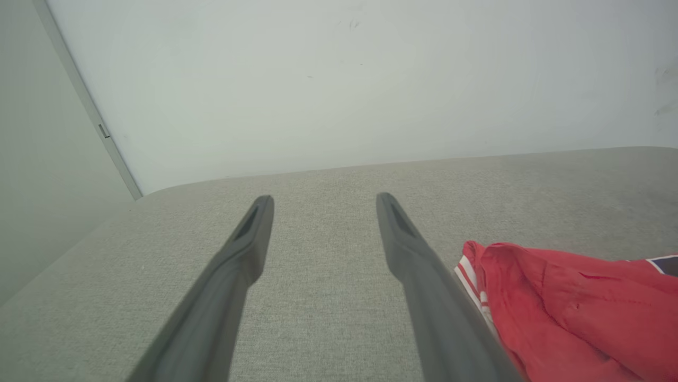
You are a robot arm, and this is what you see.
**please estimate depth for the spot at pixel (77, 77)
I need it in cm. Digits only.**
59.2

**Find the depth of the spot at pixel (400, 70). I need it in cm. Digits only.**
57.7

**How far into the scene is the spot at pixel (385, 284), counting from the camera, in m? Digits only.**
0.244

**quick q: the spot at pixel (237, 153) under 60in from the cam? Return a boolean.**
True

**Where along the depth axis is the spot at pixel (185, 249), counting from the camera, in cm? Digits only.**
32.1

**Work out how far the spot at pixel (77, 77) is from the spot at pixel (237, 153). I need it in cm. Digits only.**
41.7

